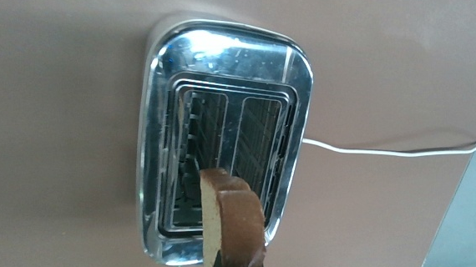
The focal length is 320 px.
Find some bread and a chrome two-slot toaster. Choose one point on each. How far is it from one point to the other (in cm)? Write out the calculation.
Bread: at (230, 221), depth ≈ 14.3 cm
Chrome two-slot toaster: at (222, 85), depth ≈ 27.8 cm
Difference in the image plane ≈ 9.1 cm
Depth difference = 27.8 − 14.3 = 13.5 cm
Distance = √(difference in the image plane² + depth difference²) = √(9.1² + 13.5²) = 16.3 cm
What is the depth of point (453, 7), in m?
0.531
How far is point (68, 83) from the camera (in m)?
0.399
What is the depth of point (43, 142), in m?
0.417
